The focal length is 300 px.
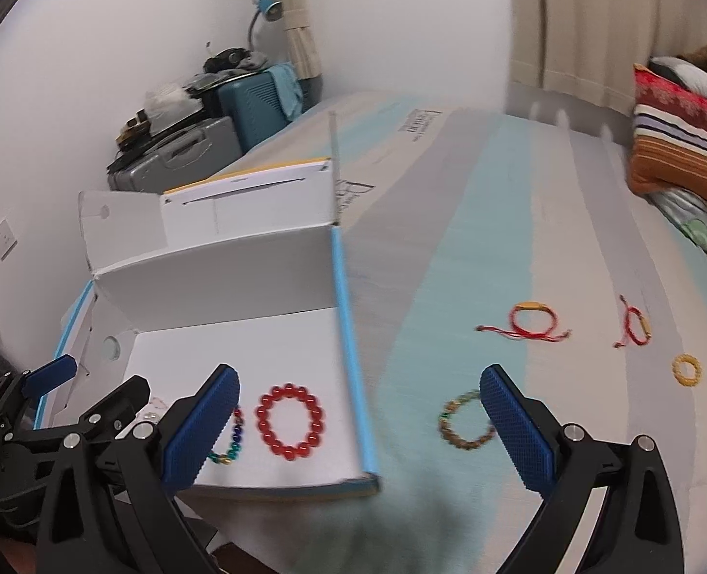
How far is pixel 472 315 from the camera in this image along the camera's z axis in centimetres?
33.4

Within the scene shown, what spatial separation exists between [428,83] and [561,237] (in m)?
0.905

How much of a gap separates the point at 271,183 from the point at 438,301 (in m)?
0.347

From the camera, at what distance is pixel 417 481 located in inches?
8.53

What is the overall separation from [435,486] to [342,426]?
0.105 metres

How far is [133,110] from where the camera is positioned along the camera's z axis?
706 mm

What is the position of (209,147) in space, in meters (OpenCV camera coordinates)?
(-0.477, -0.457, 0.828)

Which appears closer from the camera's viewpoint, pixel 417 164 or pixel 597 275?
pixel 597 275

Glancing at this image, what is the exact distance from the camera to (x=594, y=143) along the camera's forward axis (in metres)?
0.719

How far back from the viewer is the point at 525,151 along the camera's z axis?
697mm

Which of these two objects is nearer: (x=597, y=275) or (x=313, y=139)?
(x=597, y=275)

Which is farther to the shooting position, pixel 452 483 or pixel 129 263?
pixel 129 263

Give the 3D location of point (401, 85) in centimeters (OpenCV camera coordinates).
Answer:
(19.0, -83.3, 102.1)

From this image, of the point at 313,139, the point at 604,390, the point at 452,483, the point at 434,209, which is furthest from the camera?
the point at 313,139

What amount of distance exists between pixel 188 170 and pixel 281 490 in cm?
92.8

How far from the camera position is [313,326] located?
350mm

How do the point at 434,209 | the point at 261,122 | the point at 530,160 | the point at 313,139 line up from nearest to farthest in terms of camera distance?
the point at 434,209 < the point at 530,160 < the point at 313,139 < the point at 261,122

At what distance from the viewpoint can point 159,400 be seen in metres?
0.284

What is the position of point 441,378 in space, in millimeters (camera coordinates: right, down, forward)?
(88, 93, 283)

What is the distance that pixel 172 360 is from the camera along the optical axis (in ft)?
1.080

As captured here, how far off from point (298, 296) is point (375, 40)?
1.166m

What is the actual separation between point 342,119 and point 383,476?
106.3 centimetres

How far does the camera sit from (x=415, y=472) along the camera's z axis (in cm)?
22.2
